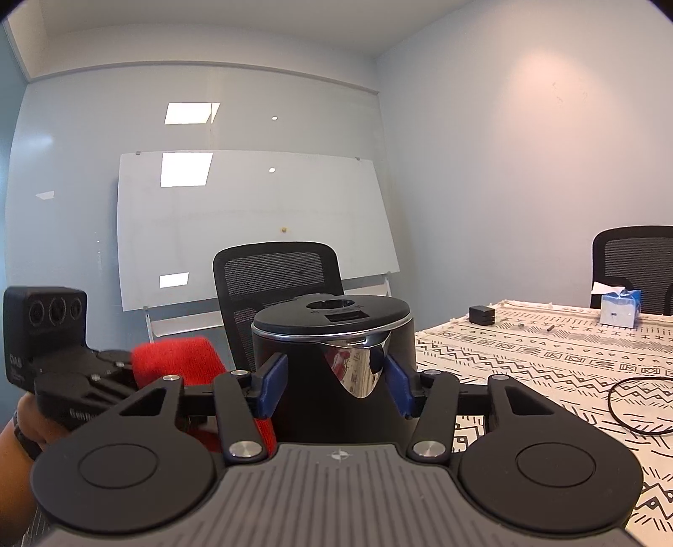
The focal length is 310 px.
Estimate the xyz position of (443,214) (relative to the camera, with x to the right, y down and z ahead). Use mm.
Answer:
(761, -523, 2095)

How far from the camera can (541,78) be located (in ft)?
4.133

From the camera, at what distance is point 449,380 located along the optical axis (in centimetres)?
9.2

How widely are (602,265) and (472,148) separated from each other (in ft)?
4.522

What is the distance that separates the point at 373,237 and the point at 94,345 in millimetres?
1961

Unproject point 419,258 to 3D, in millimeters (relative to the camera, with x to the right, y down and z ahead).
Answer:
(636, -228, 2338)

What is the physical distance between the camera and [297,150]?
2.078 metres

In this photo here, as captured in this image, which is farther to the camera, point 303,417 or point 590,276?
point 590,276

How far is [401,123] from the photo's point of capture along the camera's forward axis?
2311 mm

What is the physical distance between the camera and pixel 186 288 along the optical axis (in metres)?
1.532

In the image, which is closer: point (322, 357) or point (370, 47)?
point (322, 357)

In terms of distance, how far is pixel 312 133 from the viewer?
2153 millimetres

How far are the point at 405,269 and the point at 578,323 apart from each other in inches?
73.96

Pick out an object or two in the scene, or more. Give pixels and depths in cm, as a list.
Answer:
- polished steel spout [358,366]: 14.0 cm

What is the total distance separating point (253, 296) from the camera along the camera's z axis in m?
0.916

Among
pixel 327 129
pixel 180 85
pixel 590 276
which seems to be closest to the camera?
pixel 590 276

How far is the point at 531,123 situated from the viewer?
1.415 metres

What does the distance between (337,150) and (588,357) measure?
2.226 m
